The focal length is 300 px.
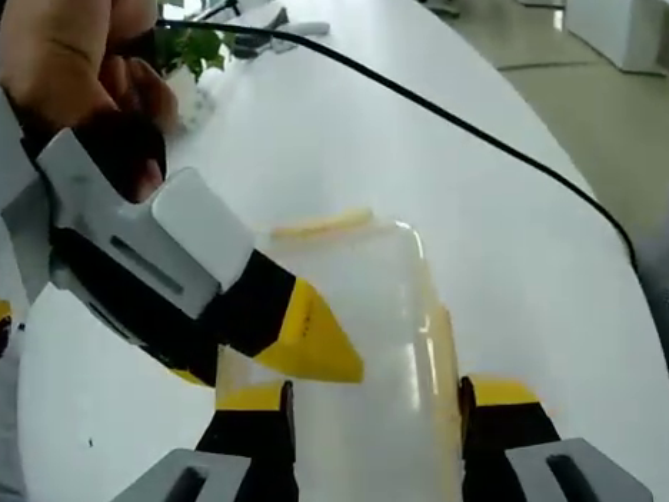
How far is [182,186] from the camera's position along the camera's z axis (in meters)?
0.07

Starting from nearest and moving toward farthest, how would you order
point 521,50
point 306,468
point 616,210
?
point 306,468 < point 616,210 < point 521,50

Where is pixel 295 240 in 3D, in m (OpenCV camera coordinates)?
(-0.035, -0.009, 0.266)

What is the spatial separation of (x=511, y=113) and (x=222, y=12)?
2075 millimetres

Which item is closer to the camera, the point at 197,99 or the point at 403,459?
the point at 403,459

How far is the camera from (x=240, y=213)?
1.034 ft

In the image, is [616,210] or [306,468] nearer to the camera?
[306,468]

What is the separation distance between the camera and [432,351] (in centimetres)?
18.4

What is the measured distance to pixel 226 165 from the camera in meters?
0.38

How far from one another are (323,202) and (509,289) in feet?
0.58

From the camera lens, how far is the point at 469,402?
81 mm

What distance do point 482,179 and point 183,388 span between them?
326mm

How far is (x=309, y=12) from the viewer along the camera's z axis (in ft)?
2.42

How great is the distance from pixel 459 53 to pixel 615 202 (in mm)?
1167

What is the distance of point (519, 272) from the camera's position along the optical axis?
18.5 centimetres

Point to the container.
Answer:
(358,384)

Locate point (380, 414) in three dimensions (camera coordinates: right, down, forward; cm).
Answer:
(2.7, 10.6, 17.4)

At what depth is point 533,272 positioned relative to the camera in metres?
0.18
